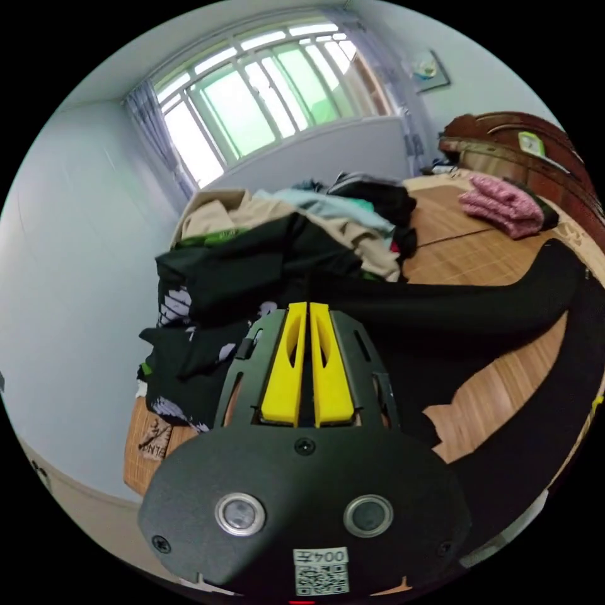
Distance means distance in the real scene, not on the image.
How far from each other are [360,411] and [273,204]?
1.349 feet

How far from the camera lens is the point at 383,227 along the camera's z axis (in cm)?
35.5

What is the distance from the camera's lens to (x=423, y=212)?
639mm

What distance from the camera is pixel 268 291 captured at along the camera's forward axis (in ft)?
0.92

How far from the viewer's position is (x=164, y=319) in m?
0.32

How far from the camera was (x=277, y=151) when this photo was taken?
1.35 m

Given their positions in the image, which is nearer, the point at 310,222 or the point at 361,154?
the point at 310,222

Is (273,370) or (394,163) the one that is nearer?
(273,370)

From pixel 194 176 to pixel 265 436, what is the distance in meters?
2.32

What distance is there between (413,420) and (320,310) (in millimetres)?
243

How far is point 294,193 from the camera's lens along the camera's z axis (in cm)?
39.4

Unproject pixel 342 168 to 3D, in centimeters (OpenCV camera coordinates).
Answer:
(40.4, -147.2, 150.3)

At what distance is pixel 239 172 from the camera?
1.44 metres

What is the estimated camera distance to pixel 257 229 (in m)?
0.27

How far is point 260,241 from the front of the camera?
267 mm

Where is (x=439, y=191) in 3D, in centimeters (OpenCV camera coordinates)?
(83.1, -71.2, 74.9)

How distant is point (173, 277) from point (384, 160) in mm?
2259

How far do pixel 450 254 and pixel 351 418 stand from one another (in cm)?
59.7

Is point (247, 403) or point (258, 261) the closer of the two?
point (247, 403)

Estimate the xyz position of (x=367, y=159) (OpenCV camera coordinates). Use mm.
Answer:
(685, -1599, 1436)

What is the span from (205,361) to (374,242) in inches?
15.55

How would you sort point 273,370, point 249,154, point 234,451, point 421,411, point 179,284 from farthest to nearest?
point 249,154
point 179,284
point 421,411
point 273,370
point 234,451

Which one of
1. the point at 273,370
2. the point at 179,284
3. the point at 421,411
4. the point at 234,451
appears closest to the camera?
the point at 234,451
